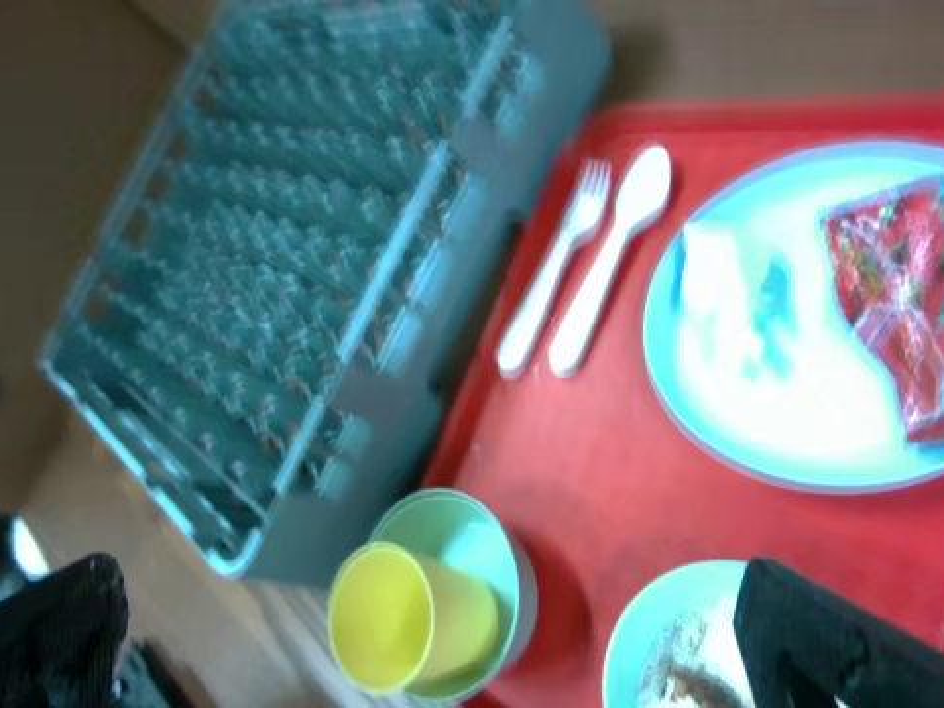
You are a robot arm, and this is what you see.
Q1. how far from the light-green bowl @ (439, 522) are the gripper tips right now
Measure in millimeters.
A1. Distance is 329 millimeters.

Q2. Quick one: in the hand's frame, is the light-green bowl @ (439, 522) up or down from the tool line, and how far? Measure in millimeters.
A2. It's 201 millimeters down in the gripper's frame.

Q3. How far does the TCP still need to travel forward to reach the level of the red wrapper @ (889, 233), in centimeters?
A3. It's 24.9 centimeters.

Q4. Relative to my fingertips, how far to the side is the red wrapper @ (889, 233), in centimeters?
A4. About 23.3 centimeters to the right.

